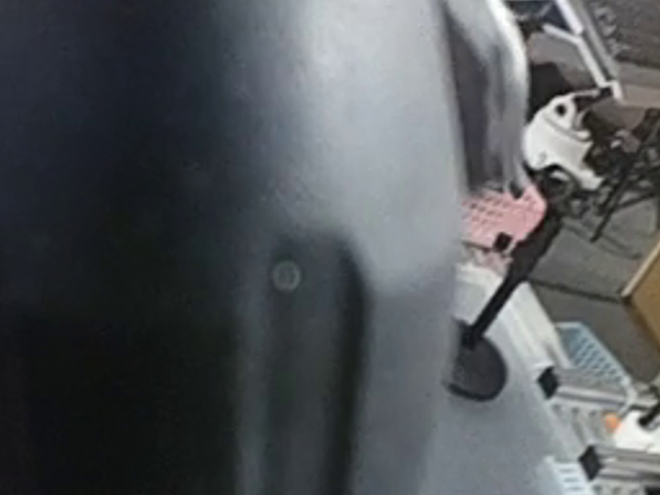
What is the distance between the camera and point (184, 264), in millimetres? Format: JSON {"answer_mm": 40}
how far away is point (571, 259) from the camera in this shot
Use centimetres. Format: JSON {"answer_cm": 337.4}
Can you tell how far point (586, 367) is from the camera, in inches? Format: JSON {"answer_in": 39.5}
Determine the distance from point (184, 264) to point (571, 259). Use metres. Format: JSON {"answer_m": 3.471}
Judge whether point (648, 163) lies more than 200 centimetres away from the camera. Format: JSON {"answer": true}
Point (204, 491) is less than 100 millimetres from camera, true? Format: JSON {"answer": true}
